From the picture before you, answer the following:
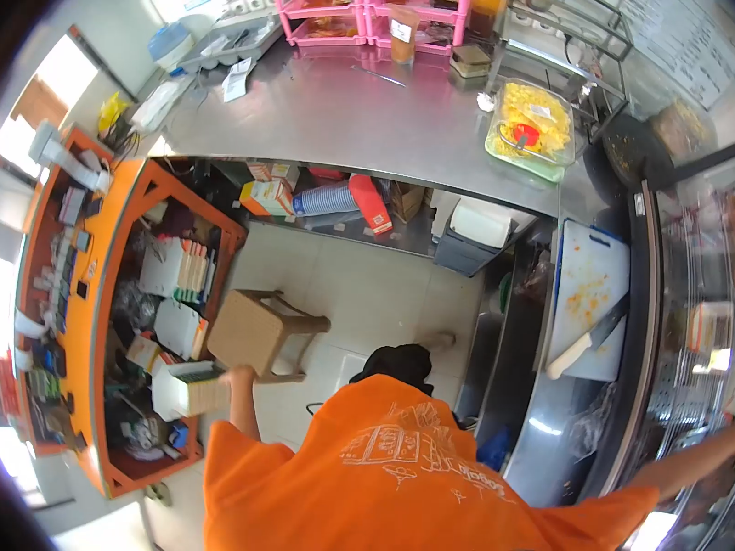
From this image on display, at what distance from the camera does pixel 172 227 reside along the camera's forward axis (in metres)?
1.16

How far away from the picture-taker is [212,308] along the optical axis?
1379 millimetres

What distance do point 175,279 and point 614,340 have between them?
5.423ft

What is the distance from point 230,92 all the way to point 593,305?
4.064 ft

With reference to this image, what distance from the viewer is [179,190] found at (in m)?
0.94

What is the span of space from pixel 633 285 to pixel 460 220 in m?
0.57

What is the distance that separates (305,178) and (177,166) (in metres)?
0.81

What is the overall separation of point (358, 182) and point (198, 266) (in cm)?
90.5

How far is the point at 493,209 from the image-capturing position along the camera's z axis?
31.74 inches

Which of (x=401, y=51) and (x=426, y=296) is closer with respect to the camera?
(x=401, y=51)

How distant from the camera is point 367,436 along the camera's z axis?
0.799 ft

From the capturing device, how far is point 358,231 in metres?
1.40

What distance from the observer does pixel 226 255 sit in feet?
4.70

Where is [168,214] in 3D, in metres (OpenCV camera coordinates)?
(-0.980, -0.294, 1.101)

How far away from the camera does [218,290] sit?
1.41 m

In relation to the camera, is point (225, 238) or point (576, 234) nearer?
point (576, 234)

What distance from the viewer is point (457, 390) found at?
1.19m

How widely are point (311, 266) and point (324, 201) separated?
1.255ft

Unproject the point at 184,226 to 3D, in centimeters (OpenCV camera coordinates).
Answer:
(-94.8, -24.9, 121.4)

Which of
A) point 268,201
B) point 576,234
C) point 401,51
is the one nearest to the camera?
point 576,234

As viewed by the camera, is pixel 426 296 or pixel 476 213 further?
pixel 426 296

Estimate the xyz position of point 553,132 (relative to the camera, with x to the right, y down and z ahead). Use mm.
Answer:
(461, -371, 531)

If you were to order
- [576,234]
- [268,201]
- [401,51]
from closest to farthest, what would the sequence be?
[576,234], [401,51], [268,201]
